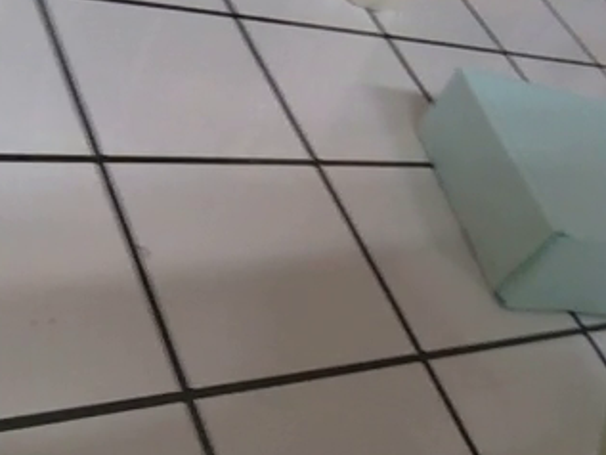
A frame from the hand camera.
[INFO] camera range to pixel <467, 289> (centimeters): 32.6
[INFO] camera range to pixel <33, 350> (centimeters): 21.3
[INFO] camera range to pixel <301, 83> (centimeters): 37.4
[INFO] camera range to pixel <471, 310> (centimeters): 31.8
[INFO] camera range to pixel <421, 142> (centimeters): 38.6
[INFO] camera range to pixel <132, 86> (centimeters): 31.5
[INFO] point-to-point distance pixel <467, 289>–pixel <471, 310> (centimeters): 1.2
